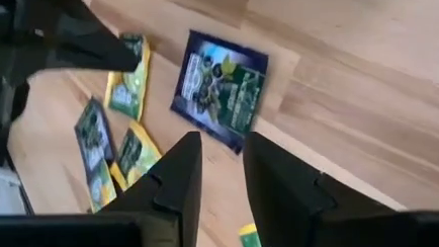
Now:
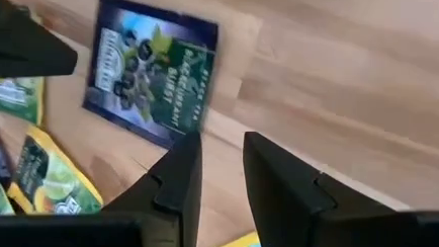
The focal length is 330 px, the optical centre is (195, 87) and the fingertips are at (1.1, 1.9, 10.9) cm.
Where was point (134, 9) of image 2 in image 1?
[213, 41]
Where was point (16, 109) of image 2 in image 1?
[124, 108]
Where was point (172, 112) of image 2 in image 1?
[232, 117]
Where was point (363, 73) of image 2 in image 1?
[370, 98]
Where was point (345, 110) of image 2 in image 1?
[355, 125]
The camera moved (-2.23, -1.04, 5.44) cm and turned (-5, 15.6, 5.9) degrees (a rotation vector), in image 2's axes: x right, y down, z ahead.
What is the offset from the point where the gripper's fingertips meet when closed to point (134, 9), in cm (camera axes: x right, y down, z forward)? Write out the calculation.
Match in image 1: (213, 41)
Lens distortion: small
Corrected for the turn = (213, 41) rotated by (5, -15.6, -5.9) degrees = (115, 13)
Disparity in x = 115 - 134 = -19 px
Pixels from centre = 115 - 195 = -80 px
Depth = (focal length * move right - pixels from centre * move ahead) / disparity = (330 * (-2.23) - (-80) * 5.44) / (-19) = (-735.9 - (-435.2)) / (-19) = -300.7 / (-19) = 15.8 cm
Right of the camera = (x - centre x) * depth / focal length = (134 - 195) * 15.8 / 330 = -2.9 cm
Down from the camera = (y - centre y) * depth / focal length = (9 - 87) * 15.8 / 330 = -3.7 cm
From the fingertips = (right, down, depth) - fingertips = (-2.9, -3.7, 15.8) - (1.1, 1.9, 10.9) = (-4.0, -5.6, 4.9) cm
Between the fingers? no
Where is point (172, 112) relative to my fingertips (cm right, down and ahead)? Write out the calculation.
Match in image 1: (232, 117)
Lens distortion: small
Corrected for the turn = (232, 117) rotated by (5, -15.6, -5.9) degrees = (143, 89)
Disparity in x = 143 - 172 = -29 px
Pixels from centre = 143 - 195 = -52 px
Depth = (focal length * move right - pixels from centre * move ahead) / disparity = (330 * (-2.23) - (-52) * 5.44) / (-29) = (-735.9 - (-282.88)) / (-29) = -453.02 / (-29) = 15.6 cm
Right of the camera = (x - centre x) * depth / focal length = (172 - 195) * 15.6 / 330 = -1.1 cm
Down from the camera = (y - centre y) * depth / focal length = (112 - 87) * 15.6 / 330 = 1.2 cm
From the fingertips = (right, down, depth) - fingertips = (-1.1, 1.2, 15.6) - (1.1, 1.9, 10.9) = (-2.2, -0.7, 4.7) cm
Between the fingers? no
